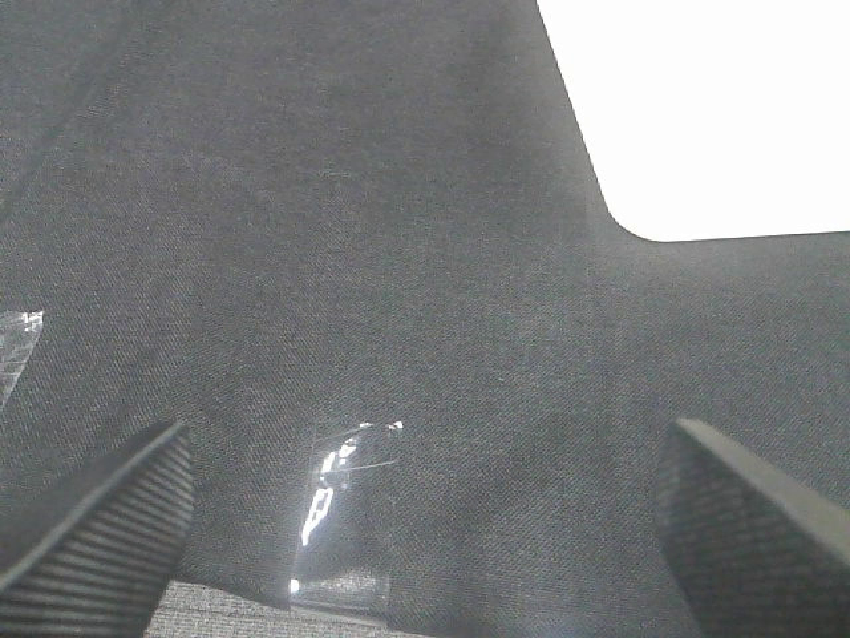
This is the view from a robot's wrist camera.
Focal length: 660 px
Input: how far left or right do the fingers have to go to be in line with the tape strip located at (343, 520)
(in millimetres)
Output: 36 to the left
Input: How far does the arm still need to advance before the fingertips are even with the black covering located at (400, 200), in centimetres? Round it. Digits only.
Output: 33
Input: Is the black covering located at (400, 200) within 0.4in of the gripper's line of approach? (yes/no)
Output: No
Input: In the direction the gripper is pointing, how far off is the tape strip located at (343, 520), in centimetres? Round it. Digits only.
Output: 16
